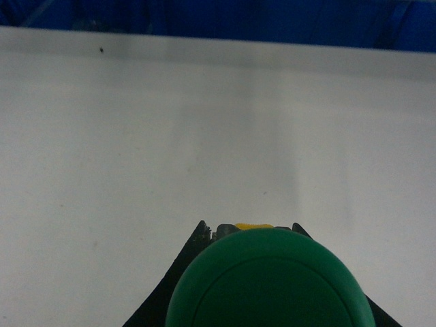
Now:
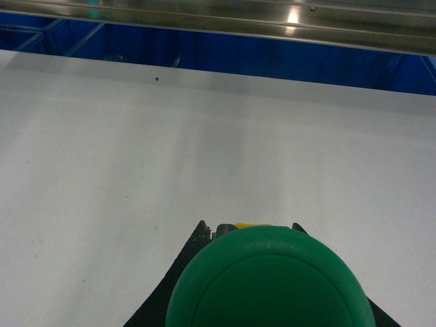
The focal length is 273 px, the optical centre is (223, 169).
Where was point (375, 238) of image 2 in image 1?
[371, 245]
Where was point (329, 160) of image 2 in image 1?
[315, 144]
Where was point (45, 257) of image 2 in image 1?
out of view
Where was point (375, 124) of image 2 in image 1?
[373, 93]
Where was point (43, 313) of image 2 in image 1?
out of view
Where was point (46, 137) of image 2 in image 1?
out of view
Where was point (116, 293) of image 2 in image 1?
out of view
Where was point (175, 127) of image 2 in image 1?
[124, 112]
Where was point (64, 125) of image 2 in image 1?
out of view
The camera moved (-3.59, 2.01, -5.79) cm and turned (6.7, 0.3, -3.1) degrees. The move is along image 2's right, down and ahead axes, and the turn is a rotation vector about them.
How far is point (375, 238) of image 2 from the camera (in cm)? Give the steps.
Same point in image 1: (371, 245)
Lens distortion: small
With the camera's turn undone = (371, 245) rotated by (-6.7, -0.3, 3.1) degrees = (370, 289)
Disparity in y = 289 - 238 = 51 px
Pixels from centre = 289 - 169 = 120 px
Depth = (focal length × move down - pixels from centre × move ahead) / disparity = (273 × 2.01 - 120 × (-5.79)) / 51 = (548.73 - (-694.8)) / 51 = 1243.53 / 51 = 24.4 cm
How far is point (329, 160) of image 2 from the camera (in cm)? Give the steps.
Same point in image 1: (315, 144)
Lens distortion: small
With the camera's turn undone = (315, 144) rotated by (-6.7, -0.3, 3.1) degrees = (314, 181)
Disparity in y = 181 - 160 = 21 px
Pixels from centre = 181 - 169 = 12 px
Depth = (focal length × move down - pixels from centre × move ahead) / disparity = (273 × 2.01 - 12 × (-5.79)) / 21 = (548.73 - (-69.48)) / 21 = 618.21 / 21 = 29.4 cm
